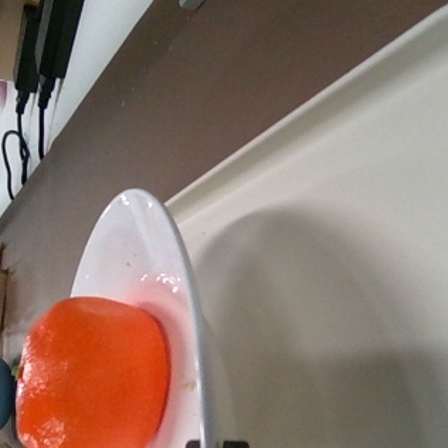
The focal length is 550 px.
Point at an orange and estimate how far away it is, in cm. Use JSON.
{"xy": [94, 362], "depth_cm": 20.1}
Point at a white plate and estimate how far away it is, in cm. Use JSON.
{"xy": [135, 265], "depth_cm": 22.9}
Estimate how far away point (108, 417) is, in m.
0.20
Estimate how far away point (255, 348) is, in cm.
24.0
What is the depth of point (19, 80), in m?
0.76
